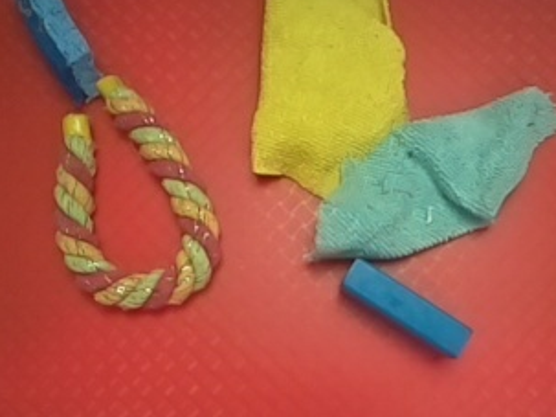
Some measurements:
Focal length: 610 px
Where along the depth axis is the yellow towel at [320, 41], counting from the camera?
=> About 30.7 centimeters
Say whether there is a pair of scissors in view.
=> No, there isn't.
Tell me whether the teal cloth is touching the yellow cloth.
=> Yes, it is.
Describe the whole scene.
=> A few colorful items lie on a red textured surface. On the left is a twisted, multicolored rope-like loop with yellow ends, next to a blue object at the top edge. On the right are a yellow cloth and a teal cloth, with a blue rectangular block below them.
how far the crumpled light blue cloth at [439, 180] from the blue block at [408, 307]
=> About 6.4 centimeters
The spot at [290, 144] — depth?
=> About 29.6 centimeters
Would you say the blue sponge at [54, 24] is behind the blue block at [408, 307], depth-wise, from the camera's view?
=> Yes
